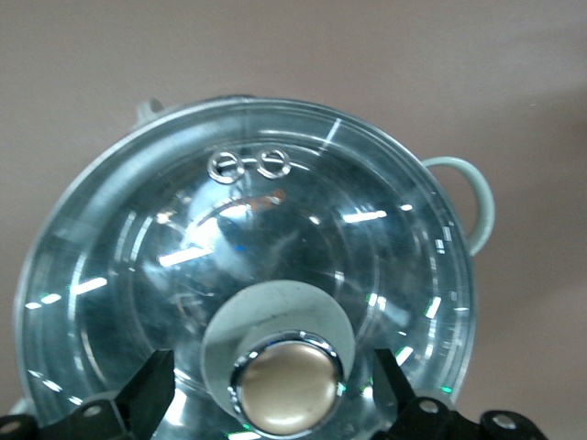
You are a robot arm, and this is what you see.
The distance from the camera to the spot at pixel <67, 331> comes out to 7.1in.
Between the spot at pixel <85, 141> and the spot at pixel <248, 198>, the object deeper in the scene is the spot at pixel <85, 141>.
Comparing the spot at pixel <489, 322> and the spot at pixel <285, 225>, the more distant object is the spot at pixel <489, 322>.
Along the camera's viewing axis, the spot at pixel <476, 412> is 15.3in out.
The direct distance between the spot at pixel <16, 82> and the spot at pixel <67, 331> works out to 8.2in.
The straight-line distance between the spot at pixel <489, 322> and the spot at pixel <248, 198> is 12.4in.
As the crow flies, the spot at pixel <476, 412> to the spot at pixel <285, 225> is 13.5in.
